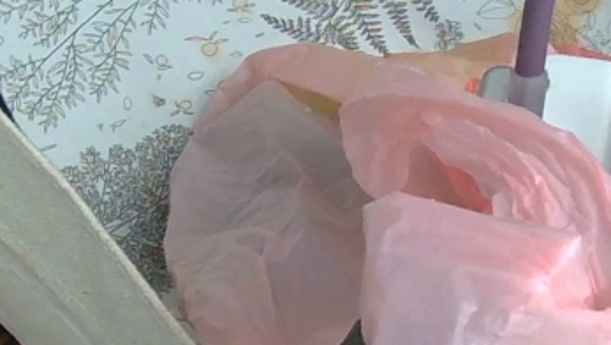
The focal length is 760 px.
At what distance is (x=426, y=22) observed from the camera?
0.453 meters

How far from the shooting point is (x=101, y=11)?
431 millimetres

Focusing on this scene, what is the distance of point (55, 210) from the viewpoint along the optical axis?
0.162 m

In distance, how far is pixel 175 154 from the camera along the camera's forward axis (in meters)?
0.409

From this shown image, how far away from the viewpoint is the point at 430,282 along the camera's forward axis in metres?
0.098

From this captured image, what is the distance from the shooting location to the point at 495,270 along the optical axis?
0.097 m

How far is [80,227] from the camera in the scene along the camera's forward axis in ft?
0.527

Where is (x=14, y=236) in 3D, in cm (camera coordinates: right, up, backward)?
(-6.0, -1.4, -16.6)

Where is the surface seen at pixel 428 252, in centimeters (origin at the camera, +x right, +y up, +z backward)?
(1.7, -1.1, -10.1)

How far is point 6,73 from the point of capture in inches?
16.26

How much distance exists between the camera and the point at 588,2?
472 millimetres

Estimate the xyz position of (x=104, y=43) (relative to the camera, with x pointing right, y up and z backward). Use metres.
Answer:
(-0.105, 0.067, -0.425)
